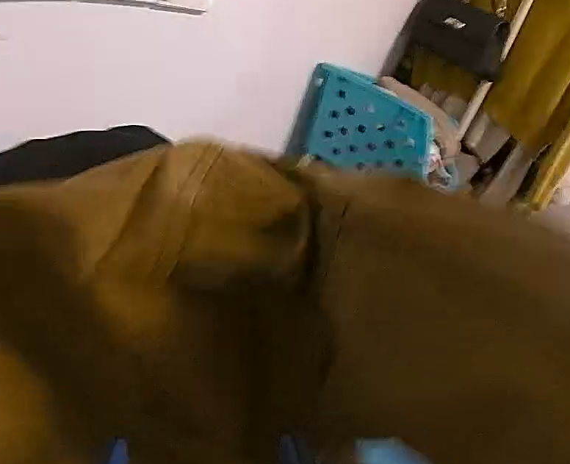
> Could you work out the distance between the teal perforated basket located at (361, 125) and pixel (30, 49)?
54.9 centimetres.
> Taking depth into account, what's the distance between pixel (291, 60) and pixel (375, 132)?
18.8 centimetres.
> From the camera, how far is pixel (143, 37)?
39.2 centimetres.
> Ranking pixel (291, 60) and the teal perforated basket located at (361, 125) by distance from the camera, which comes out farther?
The teal perforated basket located at (361, 125).
